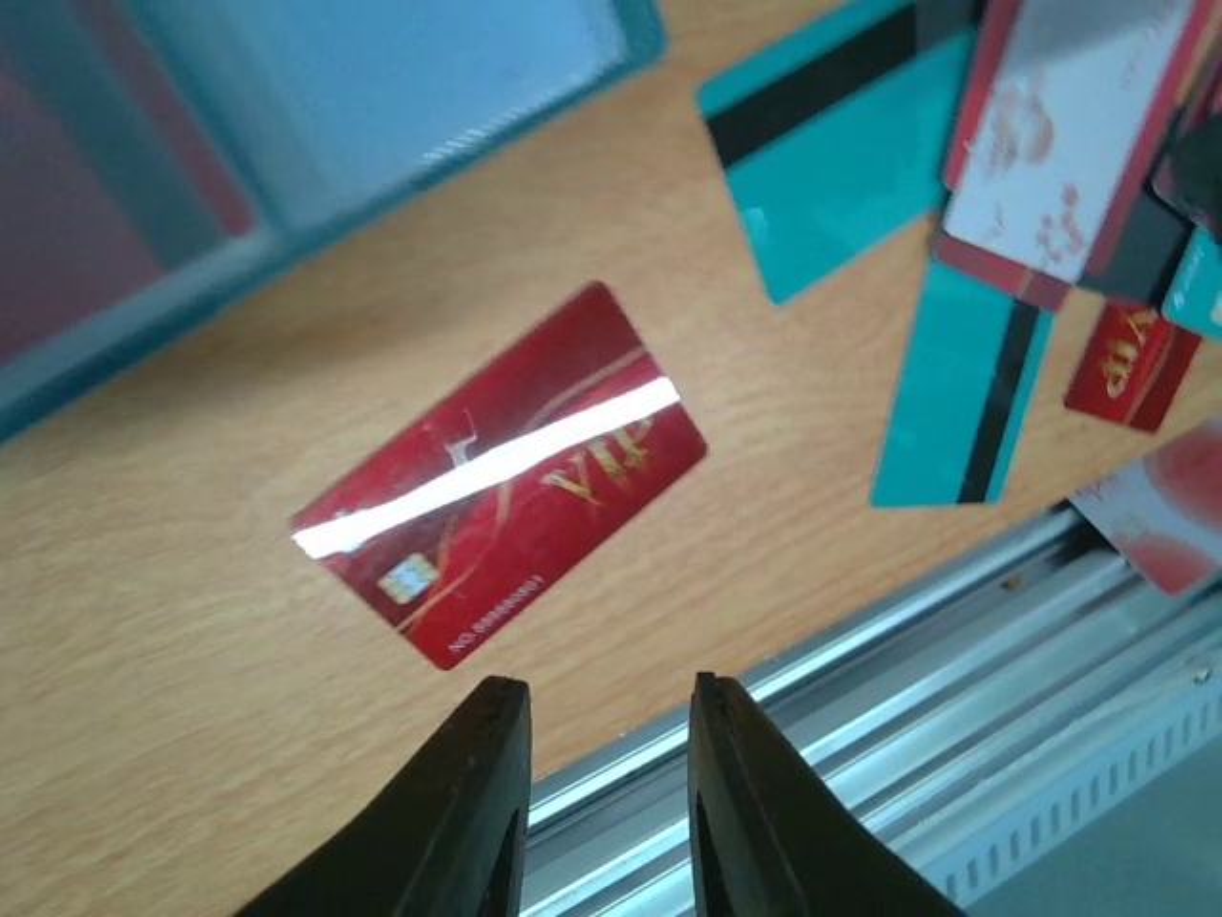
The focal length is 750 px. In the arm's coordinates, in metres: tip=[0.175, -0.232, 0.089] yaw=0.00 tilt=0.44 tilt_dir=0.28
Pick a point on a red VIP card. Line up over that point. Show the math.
Red VIP card: at (482, 505)
Going straight down, the gripper lands at: (461, 494)
Error right in the image ≈ 0.005 m
Error up in the image ≈ -0.003 m
Image right, in the arm's axes = (cos(yaw), sin(yaw)) = (cos(0.00), sin(0.00)) = (1.000, 0.000)
Image up, in the arm's axes = (-sin(yaw), cos(yaw)) = (0.000, 1.000)
Move = error right × image right + error up × image up = 0.005 × (1.000, 0.000) + (-0.003) × (0.000, 1.000) = (0.005, -0.003) m
Goal = tip + move = (0.175, -0.232) + (0.005, -0.003) = (0.180, -0.235) m
Distance to move = √(0.005² + (-0.003)²) = 0.006 m
Lined up to begin with (within 0.02 m)? 0.006 < 0.02, so yes
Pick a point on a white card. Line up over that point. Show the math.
White card: at (1083, 62)
Going straight down, the gripper lands at: (461, 494)
Error right in the image ≈ 0.162 m
Error up in the image ≈ 0.096 m
Image right, in the arm's axes = (cos(yaw), sin(yaw)) = (cos(0.00), sin(0.00)) = (1.000, 0.000)
Image up, in the arm's axes = (-sin(yaw), cos(yaw)) = (0.000, 1.000)
Move = error right × image right + error up × image up = 0.162 × (1.000, 0.000) + 0.096 × (0.000, 1.000) = (0.162, 0.096) m
Goal = tip + move = (0.175, -0.232) + (0.162, 0.096) = (0.337, -0.136) m
Distance to move = √(0.162² + 0.096²) = 0.188 m
Lined up to begin with (within 0.02 m)? 0.188 ≥ 0.02, so no
